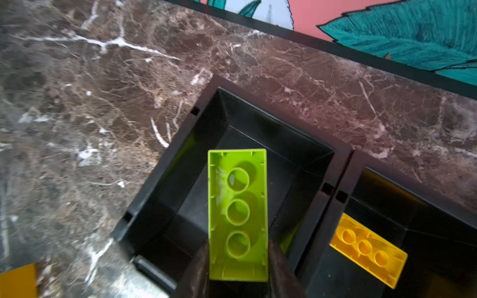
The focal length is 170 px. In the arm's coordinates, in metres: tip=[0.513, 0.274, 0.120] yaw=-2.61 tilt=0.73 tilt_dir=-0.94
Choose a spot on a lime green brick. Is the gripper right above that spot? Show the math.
Lime green brick: pixel (237, 214)
Going straight down, the gripper lands at: (235, 249)
Error right in the picture ≈ 0.001 m
Error up in the picture ≈ 0.018 m
Picture right, in the arm's axes = (cos(yaw), sin(yaw)) = (cos(-2.61), sin(-2.61)) = (-0.862, -0.507)
Picture up, in the arm's axes = (-sin(yaw), cos(yaw)) = (0.507, -0.862)
Move = error right × picture right + error up × picture up = 0.001 × (-0.862, -0.507) + 0.018 × (0.507, -0.862) = (0.008, -0.016) m
Target = tip + move = (0.513, 0.274) + (0.008, -0.016) = (0.521, 0.258) m
Distance to move = √(0.008² + (-0.016)²) = 0.018 m
Lined up (within 0.02 m)? 0.018 < 0.02, so yes
